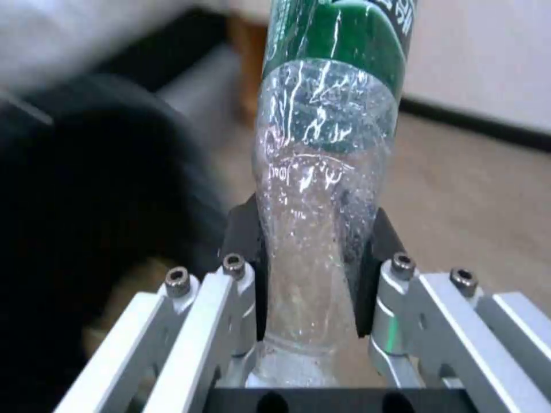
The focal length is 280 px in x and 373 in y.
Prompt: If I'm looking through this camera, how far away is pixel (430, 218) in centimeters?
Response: 68.0 centimetres, roughly.

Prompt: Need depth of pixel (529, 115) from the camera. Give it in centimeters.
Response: That's 76.3 centimetres.

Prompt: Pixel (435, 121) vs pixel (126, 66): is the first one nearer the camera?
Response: no

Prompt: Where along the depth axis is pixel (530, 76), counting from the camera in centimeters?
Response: Approximately 72.9 centimetres.

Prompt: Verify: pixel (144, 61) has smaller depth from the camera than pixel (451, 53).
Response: yes

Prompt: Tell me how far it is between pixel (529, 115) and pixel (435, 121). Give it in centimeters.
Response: Around 22.9 centimetres.

